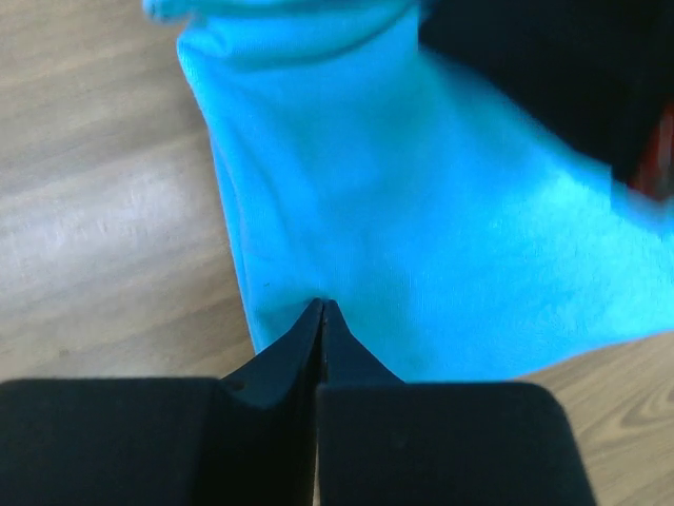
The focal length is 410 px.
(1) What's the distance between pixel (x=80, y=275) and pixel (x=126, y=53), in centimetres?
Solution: ~7.1 cm
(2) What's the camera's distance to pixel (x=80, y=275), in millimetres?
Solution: The depth is 132 mm.
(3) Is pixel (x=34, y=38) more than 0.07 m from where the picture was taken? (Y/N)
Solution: Y
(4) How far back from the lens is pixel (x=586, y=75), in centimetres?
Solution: It's roughly 8.2 cm from the lens.
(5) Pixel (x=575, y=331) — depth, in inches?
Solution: Somewhere near 6.9 in.
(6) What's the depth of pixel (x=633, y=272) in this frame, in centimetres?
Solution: Approximately 17.7 cm.
